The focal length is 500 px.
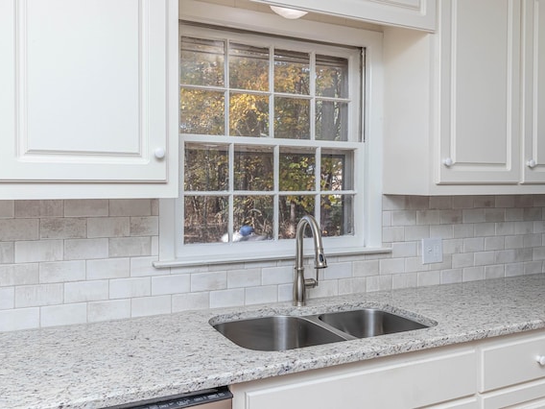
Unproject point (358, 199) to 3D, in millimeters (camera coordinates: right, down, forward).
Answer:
(384, -24, 2246)

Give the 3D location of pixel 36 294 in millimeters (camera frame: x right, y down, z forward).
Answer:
(-771, 294, 1641)

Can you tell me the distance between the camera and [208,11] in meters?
1.87

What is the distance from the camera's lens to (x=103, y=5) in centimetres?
139

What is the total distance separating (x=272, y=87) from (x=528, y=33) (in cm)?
111

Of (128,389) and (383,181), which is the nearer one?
(128,389)

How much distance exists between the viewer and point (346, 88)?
7.35 feet

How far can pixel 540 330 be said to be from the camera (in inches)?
69.7

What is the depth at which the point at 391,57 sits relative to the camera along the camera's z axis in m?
2.16

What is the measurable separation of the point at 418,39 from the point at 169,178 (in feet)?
3.83

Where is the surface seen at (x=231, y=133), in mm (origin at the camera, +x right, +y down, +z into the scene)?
(-162, -280, 1994)

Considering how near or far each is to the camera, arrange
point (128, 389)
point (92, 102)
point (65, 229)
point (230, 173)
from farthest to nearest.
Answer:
point (230, 173)
point (65, 229)
point (92, 102)
point (128, 389)

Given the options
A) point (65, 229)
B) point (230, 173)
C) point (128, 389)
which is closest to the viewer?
point (128, 389)

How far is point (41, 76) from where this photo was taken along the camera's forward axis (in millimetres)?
1331

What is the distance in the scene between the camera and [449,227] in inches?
94.7

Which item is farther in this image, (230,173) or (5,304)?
(230,173)

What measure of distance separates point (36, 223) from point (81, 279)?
24 cm

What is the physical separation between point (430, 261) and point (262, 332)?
94 cm

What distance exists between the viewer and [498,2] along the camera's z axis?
2.06 meters

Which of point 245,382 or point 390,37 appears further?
point 390,37

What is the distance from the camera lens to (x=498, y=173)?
6.84ft

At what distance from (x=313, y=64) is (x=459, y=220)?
1.03 metres

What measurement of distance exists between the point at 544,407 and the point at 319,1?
1.62 metres
